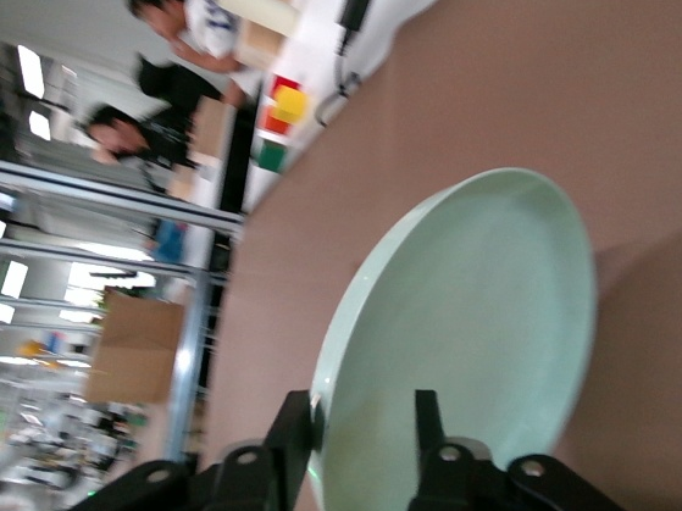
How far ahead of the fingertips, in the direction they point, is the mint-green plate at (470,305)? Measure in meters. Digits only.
0.041
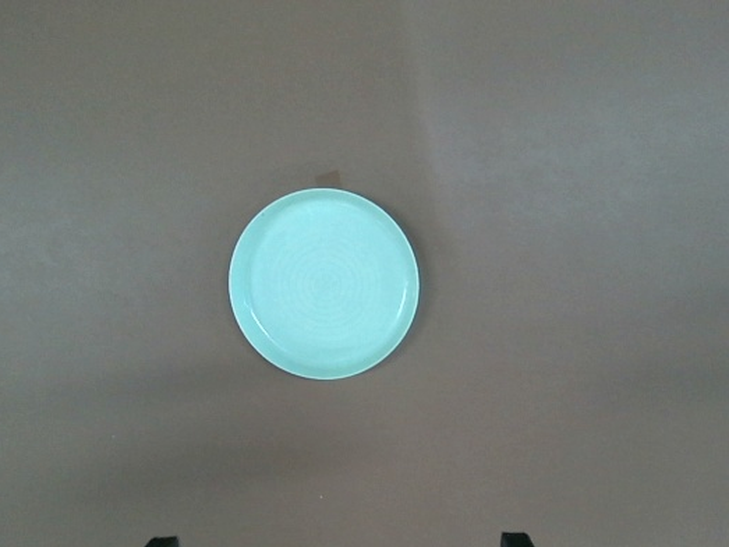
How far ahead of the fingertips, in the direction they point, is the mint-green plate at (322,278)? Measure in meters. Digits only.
0.386
